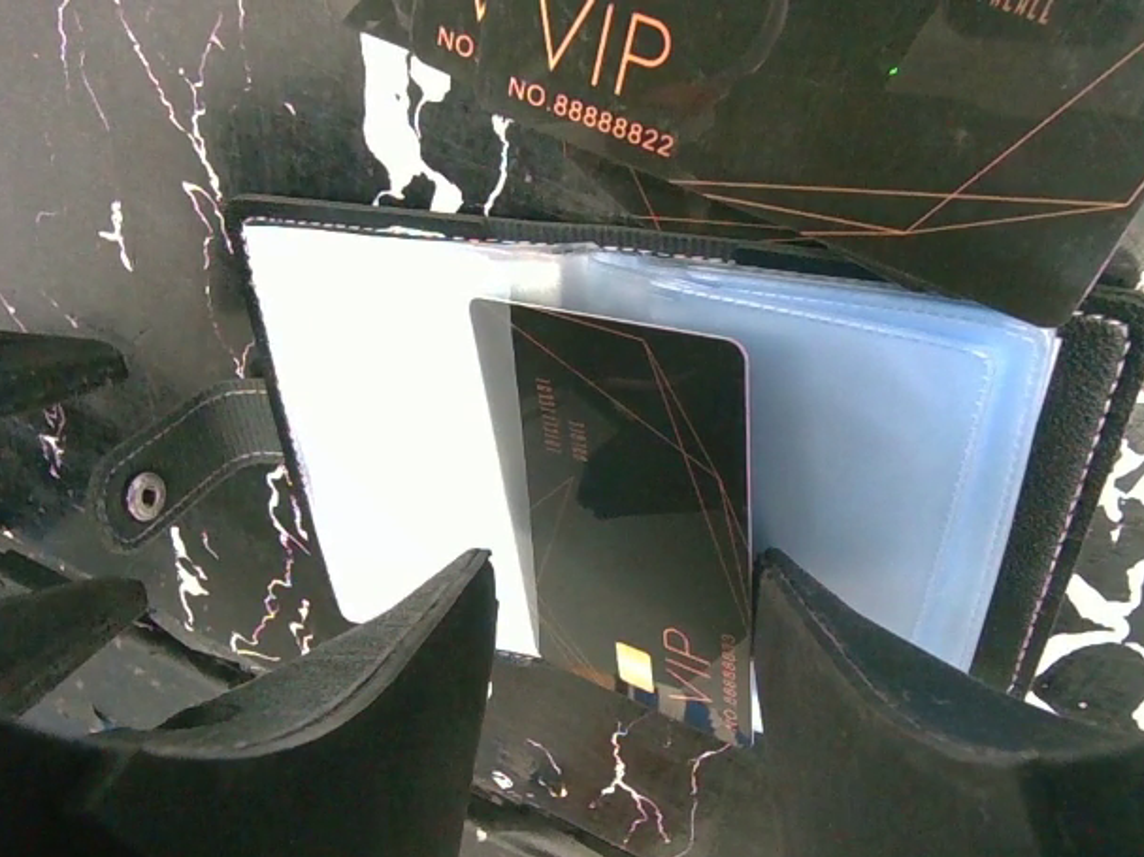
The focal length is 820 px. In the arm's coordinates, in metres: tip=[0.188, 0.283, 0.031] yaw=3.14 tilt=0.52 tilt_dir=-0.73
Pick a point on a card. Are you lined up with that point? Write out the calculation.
Card: at (621, 390)
Where the gripper would land: (629, 552)
Offset right in the picture ≈ -0.002 m
Offset up in the picture ≈ 0.033 m
Picture right, in the arm's axes = (cos(yaw), sin(yaw)) = (cos(3.14), sin(3.14)) = (-1.000, 0.002)
Picture up, in the arm's axes = (-sin(yaw), cos(yaw)) = (-0.002, -1.000)
Move = offset right * picture right + offset up * picture up = -0.002 * (-1.000, 0.002) + 0.033 * (-0.002, -1.000) = (0.002, -0.033) m
Goal = tip + move = (0.188, 0.283) + (0.002, -0.033) = (0.190, 0.250) m
Distance to move = sqrt(0.002^2 + (-0.033)^2) = 0.033 m
Lined up (within 0.02 m)? 0.033 >= 0.02, so no
